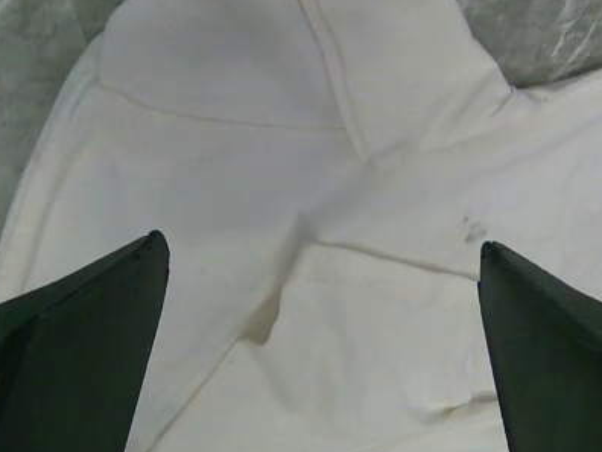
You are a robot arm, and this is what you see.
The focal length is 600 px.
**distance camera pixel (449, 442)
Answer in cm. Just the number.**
43.7

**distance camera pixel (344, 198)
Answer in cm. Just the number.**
29.9

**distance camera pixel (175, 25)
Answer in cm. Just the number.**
23.3

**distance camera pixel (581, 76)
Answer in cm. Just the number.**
31.7

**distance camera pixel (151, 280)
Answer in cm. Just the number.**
14.3

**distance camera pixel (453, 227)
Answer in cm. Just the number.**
33.6

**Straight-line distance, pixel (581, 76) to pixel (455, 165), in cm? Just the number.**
9.0

